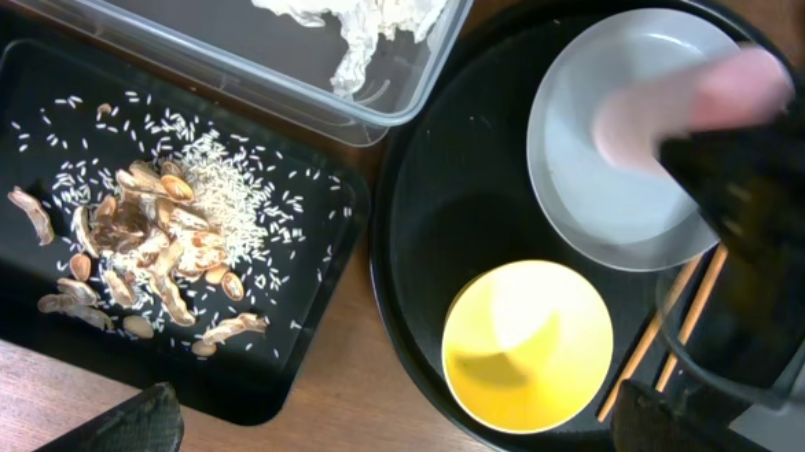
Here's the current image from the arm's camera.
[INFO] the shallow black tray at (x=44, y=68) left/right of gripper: left
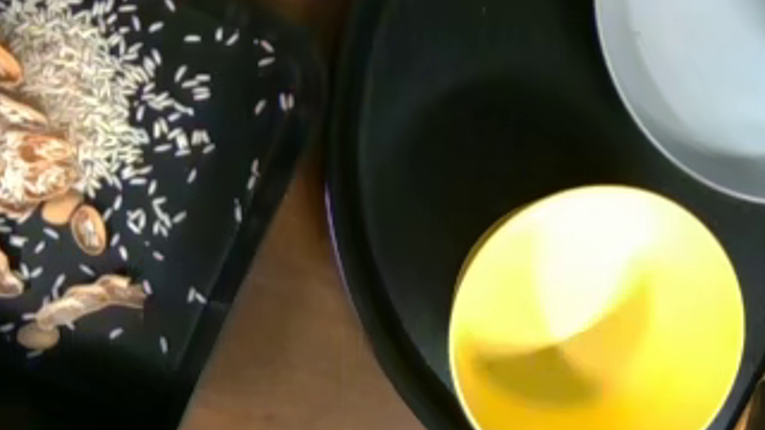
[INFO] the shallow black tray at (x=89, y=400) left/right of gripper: left
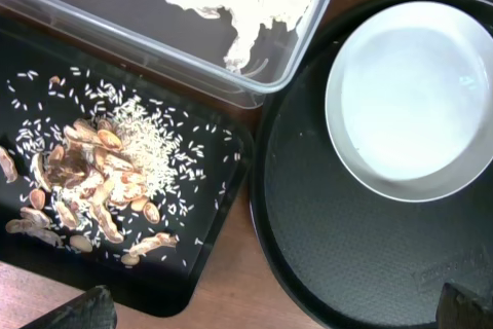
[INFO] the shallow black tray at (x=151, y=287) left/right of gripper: left
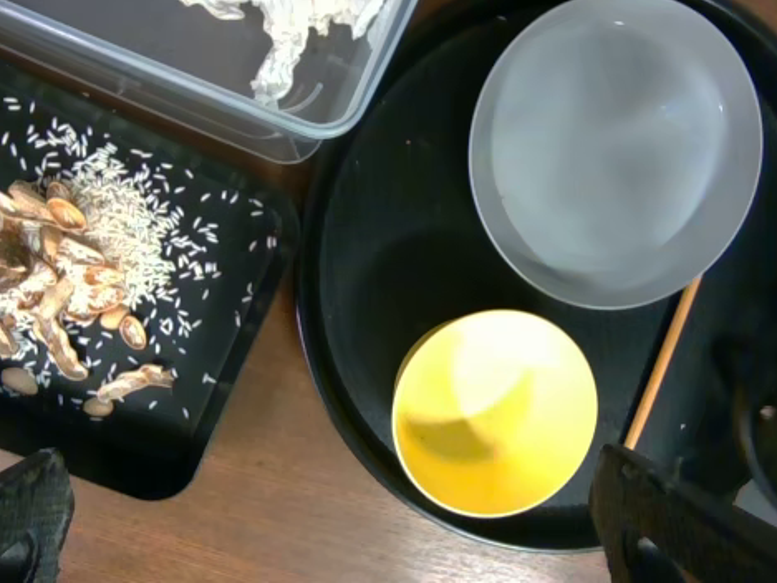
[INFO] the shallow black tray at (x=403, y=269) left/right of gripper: right
